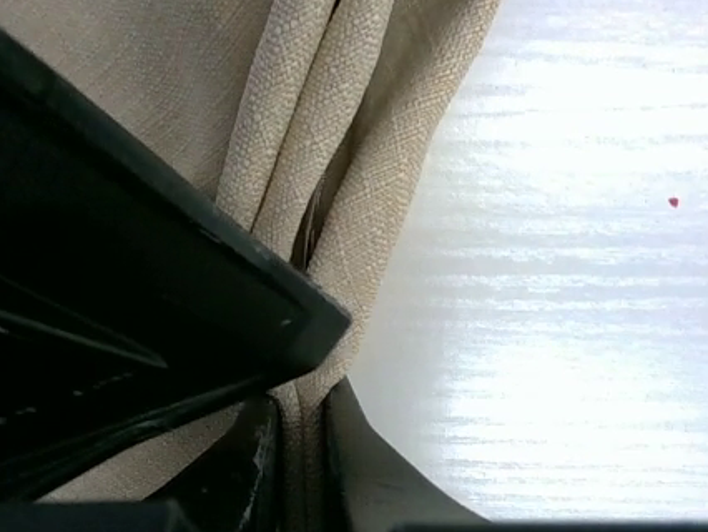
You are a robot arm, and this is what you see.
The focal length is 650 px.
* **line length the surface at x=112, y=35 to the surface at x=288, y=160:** 5.5 cm.
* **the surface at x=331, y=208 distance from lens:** 13.6 cm.
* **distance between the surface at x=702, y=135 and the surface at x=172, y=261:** 12.1 cm.
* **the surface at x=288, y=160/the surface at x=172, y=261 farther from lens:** The surface at x=288, y=160.
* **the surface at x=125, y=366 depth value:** 8.7 cm.
